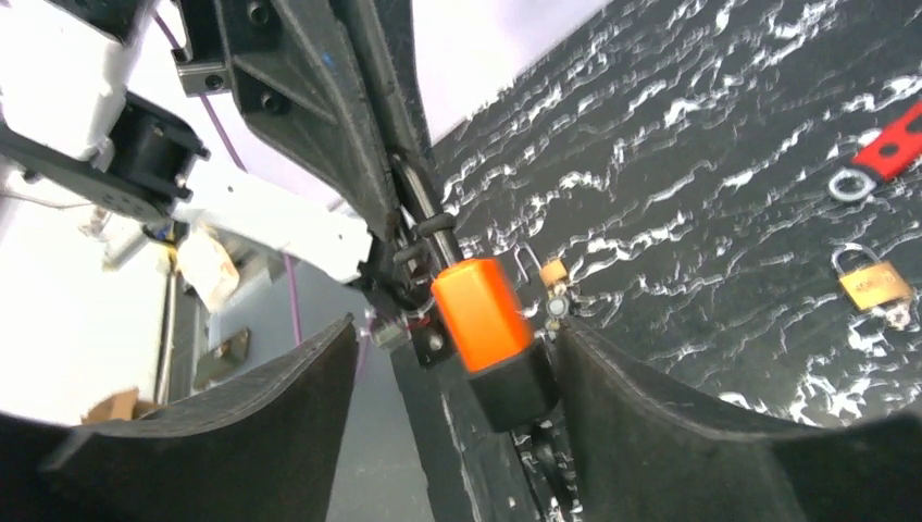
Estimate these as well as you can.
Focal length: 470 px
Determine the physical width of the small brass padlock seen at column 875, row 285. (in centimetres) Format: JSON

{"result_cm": 4.0}

